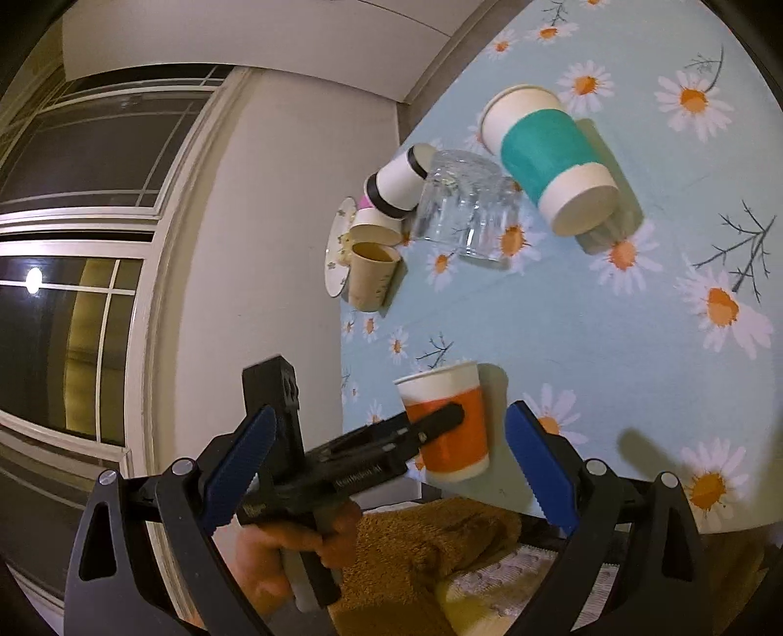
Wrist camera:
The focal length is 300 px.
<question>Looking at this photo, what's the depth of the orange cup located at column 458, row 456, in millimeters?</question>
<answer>208 millimeters, roughly.</answer>
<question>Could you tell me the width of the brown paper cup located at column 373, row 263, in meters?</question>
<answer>Maybe 0.058 meters.</answer>
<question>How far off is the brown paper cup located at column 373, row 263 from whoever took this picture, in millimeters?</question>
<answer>The brown paper cup located at column 373, row 263 sits about 388 millimeters away.</answer>
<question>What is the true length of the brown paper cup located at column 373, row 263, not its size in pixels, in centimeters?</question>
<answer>It's about 9.9 centimeters long.</answer>
